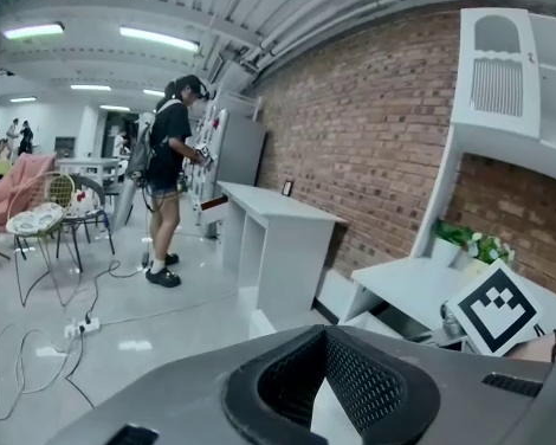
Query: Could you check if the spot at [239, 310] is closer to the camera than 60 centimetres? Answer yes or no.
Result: No.
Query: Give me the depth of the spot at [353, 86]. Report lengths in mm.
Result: 1127 millimetres.
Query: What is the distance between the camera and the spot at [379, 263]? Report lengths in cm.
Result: 91.1 centimetres.
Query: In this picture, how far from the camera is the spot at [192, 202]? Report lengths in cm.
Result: 340.7 centimetres.
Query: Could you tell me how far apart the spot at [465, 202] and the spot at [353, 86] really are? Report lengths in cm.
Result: 116.3 centimetres.
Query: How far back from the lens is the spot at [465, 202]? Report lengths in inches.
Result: 20.9 inches.
